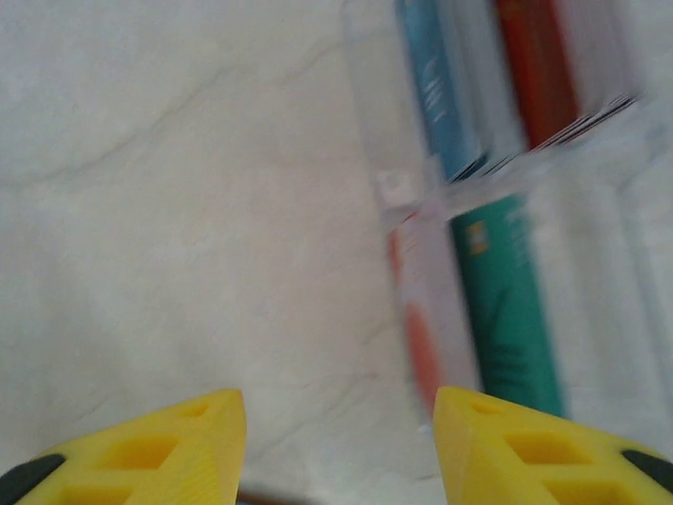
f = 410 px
Estimate how much forward motion is left before the fingertips come level with the teal-green credit card at (491, 236). (Unit: millimeters)
=> 65
you need to point at the teal-green credit card at (491, 236) - up or down in your camera picture?
=> up
Lateral offset, tool tip to the teal-green credit card at (491, 236)? (Unit: millimeters)
=> 54 right
